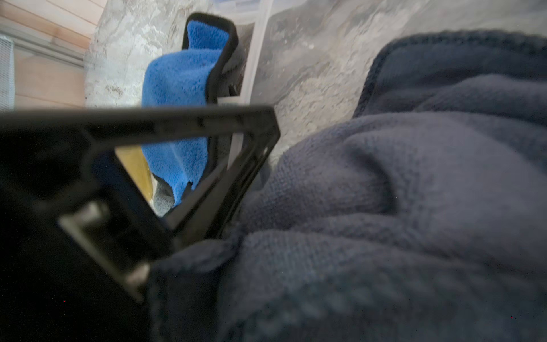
Q: When you look at this photo, can you tell me which of the two, the blue cloth seen at <177, 89> or the spot at pixel <459, 23>, is positioned farther away from the camera that took it?
A: the blue cloth seen at <177, 89>
Q: Distance of the spot at pixel <479, 26> from the lens?
A: 0.088 m
Q: How far away does the spot at pixel <89, 46> sit from the point where this was shot?
A: 0.552 m
Q: What distance is the spot at pixel <149, 19> from the camera at?
A: 0.305 m
